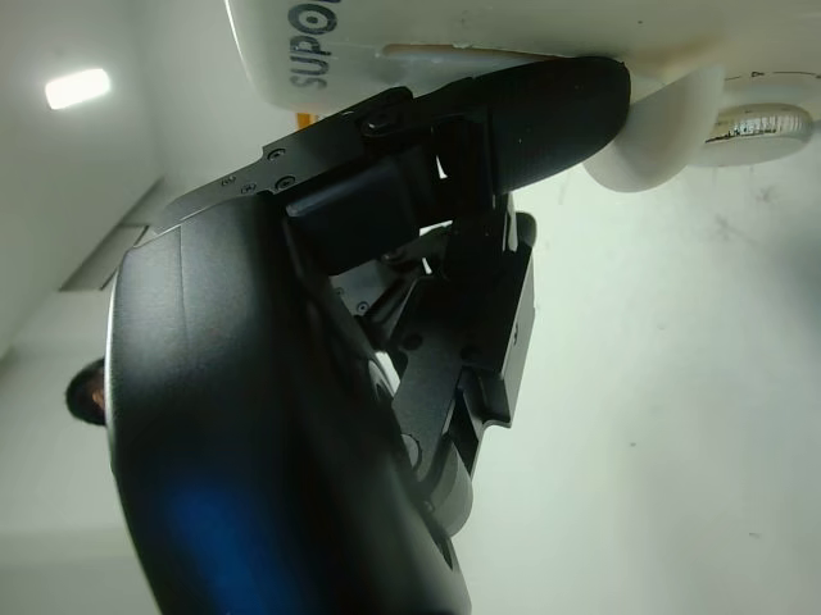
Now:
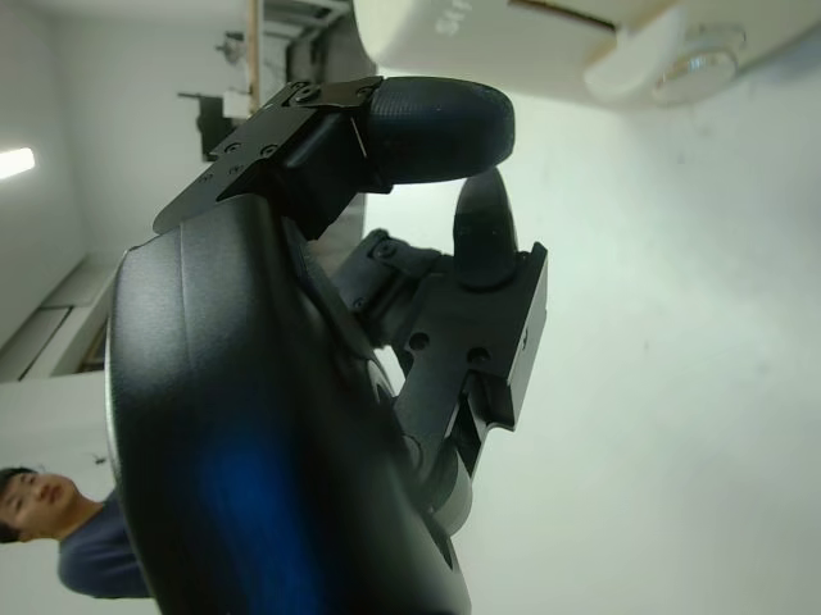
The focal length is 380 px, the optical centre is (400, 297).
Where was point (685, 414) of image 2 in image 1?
[629, 570]
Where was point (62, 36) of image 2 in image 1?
out of view
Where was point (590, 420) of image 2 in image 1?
[539, 519]
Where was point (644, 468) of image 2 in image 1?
[585, 598]
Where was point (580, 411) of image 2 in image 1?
[530, 504]
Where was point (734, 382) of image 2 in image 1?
[683, 568]
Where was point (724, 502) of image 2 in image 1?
out of view
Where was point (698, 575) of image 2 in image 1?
out of view
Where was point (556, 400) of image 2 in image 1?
[509, 479]
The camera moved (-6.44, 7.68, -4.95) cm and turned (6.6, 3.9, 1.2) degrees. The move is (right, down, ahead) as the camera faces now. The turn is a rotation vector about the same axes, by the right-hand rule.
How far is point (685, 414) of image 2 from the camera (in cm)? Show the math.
Same point in image 1: (629, 570)
Lens distortion: small
With the camera's turn undone = (629, 570) rotated by (-6.6, -3.9, -1.2) degrees = (621, 624)
Shift in y = 624 − 414 = 210 px
Pixels from centre = 624 − 297 = 327 px
Depth = (focal length × move down − pixels from centre × move ahead) / shift = (380 × 7.68 − 327 × (-4.95)) / 210 = (2918.4 − (-1618.65)) / 210 = 4537.05 / 210 = 21.6 cm
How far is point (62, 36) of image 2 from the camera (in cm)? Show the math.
Same point in image 1: out of view, so can't triangulate
Estimated depth ≈ 313.2 cm
